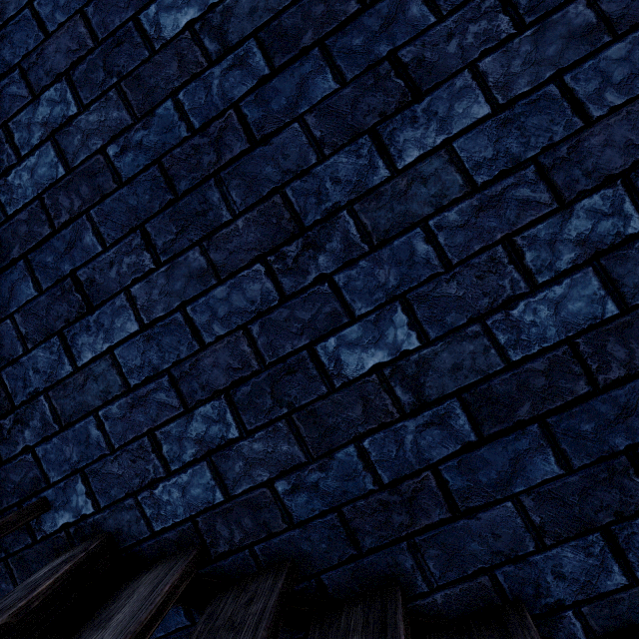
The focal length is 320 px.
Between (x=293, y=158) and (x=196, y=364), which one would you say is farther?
(x=196, y=364)

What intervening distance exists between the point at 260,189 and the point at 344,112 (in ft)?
1.33

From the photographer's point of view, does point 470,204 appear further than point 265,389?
No

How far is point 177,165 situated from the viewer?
1.26m

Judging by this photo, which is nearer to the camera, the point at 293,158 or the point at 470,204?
the point at 470,204

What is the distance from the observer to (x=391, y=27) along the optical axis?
3.62 ft

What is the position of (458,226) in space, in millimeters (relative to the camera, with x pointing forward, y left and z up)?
(1069, -466, 312)

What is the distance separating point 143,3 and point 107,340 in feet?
4.48

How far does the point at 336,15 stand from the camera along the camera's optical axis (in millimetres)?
1138

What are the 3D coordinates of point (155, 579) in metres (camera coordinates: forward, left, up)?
(1.14, 0.58, -0.92)

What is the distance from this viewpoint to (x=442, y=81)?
42.3 inches

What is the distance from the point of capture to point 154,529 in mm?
1293

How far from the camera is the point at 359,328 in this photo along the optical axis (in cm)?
113

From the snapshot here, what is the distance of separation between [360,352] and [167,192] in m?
0.99

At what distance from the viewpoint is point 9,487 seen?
1.43m

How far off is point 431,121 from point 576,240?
606mm

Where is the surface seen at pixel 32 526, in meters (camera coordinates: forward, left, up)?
(1.40, 1.26, -0.91)

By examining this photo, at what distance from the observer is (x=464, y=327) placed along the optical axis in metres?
1.07

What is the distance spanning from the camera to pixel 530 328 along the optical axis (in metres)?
1.03

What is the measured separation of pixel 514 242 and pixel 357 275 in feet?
1.69

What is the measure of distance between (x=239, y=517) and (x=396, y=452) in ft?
2.16
